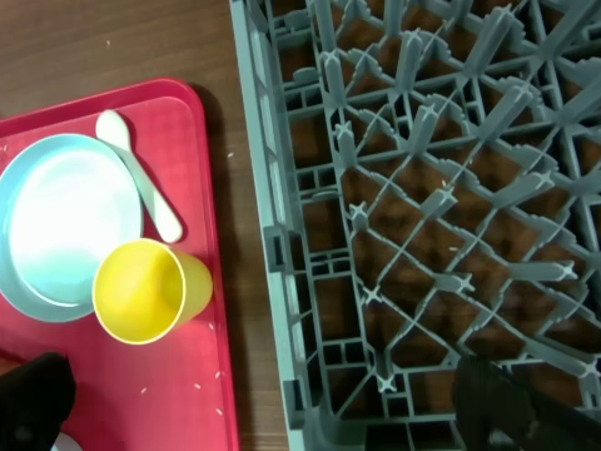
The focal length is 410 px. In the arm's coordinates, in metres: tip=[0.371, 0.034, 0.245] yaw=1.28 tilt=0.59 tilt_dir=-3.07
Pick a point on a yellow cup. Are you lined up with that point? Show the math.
Yellow cup: at (152, 295)
Going straight down, the gripper lands at: (331, 302)
Gap right in the picture ≈ -0.155 m
Gap up in the picture ≈ 0.004 m
Picture right, in the arm's axes = (cos(yaw), sin(yaw)) = (cos(1.28), sin(1.28)) = (0.287, 0.958)
Picture up, in the arm's axes = (-sin(yaw), cos(yaw)) = (-0.958, 0.287)
Move = gap right · picture right + gap up · picture up = -0.155 · (0.287, 0.958) + 0.004 · (-0.958, 0.287) = (-0.048, -0.147) m
New position = tip + move = (0.371, 0.034) + (-0.048, -0.147) = (0.323, -0.113) m
Distance to move = √((-0.048)² + (-0.147)²) = 0.155 m
Lined up (within 0.02 m)? 0.155 ≥ 0.02, so no
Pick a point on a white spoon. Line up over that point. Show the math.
White spoon: at (112, 129)
Going straight down, the gripper lands at: (331, 302)
Gap right in the picture ≈ -0.210 m
Gap up in the picture ≈ 0.164 m
Picture right, in the arm's axes = (cos(yaw), sin(yaw)) = (cos(1.28), sin(1.28)) = (0.287, 0.958)
Picture up, in the arm's axes = (-sin(yaw), cos(yaw)) = (-0.958, 0.287)
Move = gap right · picture right + gap up · picture up = -0.210 · (0.287, 0.958) + 0.164 · (-0.958, 0.287) = (-0.217, -0.154) m
New position = tip + move = (0.371, 0.034) + (-0.217, -0.154) = (0.154, -0.120) m
Distance to move = √((-0.217)² + (-0.154)²) = 0.266 m
Already lined up (within 0.02 m)? 0.266 ≥ 0.02, so no
